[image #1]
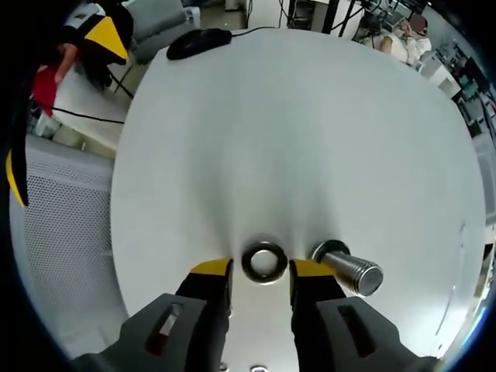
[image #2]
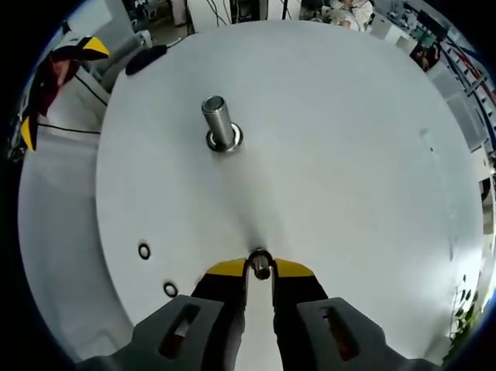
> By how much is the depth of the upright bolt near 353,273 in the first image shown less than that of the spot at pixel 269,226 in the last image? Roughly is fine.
88 millimeters
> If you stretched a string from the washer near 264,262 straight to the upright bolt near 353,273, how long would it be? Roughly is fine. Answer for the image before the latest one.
Approximately 74 millimeters
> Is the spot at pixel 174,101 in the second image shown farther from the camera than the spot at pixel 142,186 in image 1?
Yes
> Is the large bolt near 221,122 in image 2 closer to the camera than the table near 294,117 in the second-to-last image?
Yes
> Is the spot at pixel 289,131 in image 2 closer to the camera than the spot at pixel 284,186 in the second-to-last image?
No
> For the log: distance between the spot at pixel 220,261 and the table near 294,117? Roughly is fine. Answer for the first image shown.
Approximately 144 millimeters
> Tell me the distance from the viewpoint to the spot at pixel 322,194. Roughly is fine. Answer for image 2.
Approximately 157 millimeters
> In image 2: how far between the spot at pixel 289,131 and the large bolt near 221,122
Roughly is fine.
Approximately 85 millimeters
